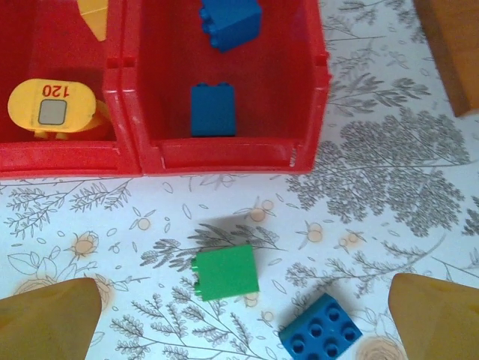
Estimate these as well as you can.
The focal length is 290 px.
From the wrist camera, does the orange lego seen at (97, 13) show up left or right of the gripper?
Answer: Confirmed: left.
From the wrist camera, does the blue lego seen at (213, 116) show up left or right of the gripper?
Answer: Confirmed: left.
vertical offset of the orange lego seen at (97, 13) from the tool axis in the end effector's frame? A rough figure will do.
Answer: Shift 4 in up.
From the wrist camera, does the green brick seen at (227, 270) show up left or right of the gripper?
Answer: Confirmed: left.
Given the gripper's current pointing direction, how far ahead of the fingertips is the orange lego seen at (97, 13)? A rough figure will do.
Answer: The orange lego seen at (97, 13): 8 in.
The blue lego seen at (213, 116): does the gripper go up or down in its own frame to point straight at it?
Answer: It's up.
